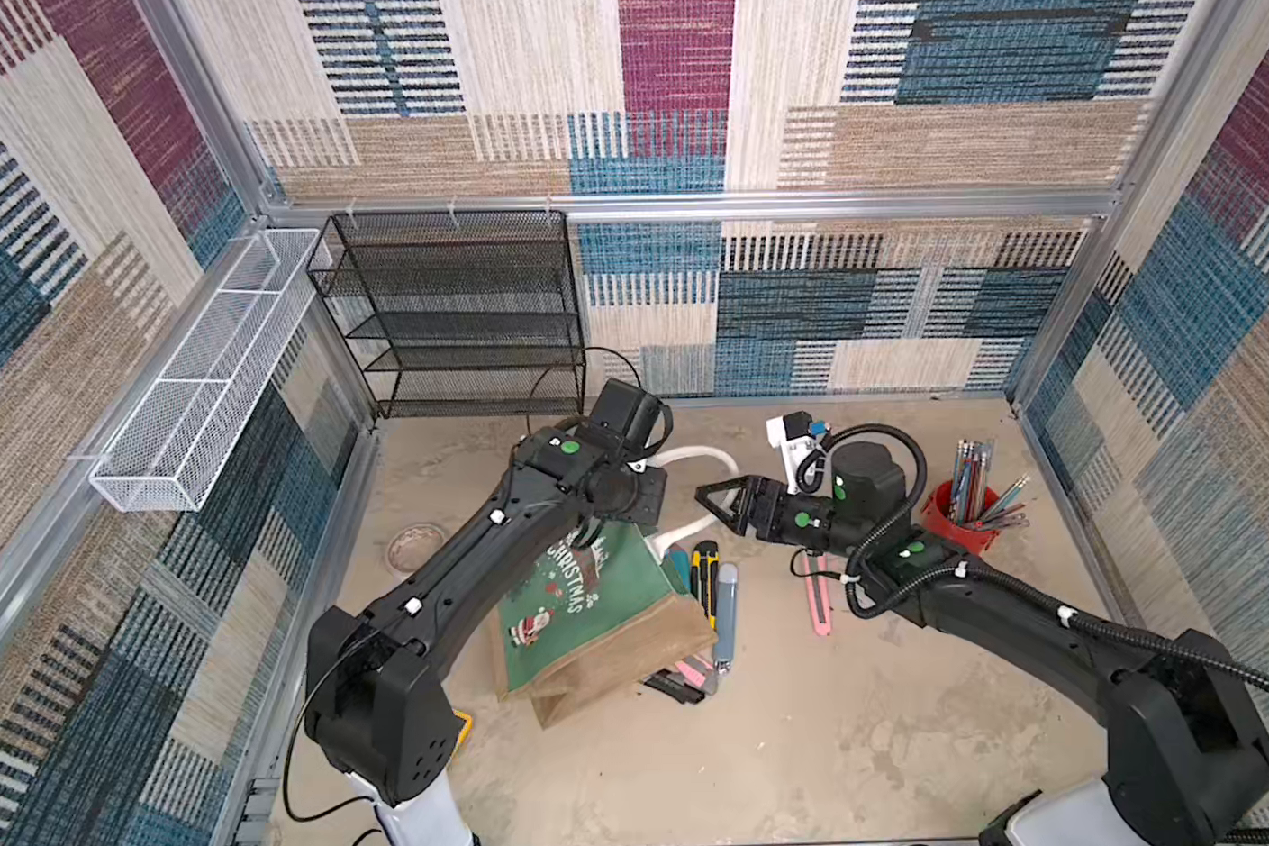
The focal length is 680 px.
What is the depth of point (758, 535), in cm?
71.9
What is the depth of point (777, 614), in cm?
96.9
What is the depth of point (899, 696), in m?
0.898
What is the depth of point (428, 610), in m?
0.478
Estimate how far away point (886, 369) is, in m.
1.237
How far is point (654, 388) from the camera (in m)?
1.253
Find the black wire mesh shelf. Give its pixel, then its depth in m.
(429, 312), 1.125 m
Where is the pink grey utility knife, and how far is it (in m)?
(707, 678), 0.899 m
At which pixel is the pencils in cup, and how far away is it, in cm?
(971, 460), 94.8 cm
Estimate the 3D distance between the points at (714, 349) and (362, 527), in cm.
65.0
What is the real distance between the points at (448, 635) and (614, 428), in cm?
25.1
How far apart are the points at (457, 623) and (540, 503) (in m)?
0.116
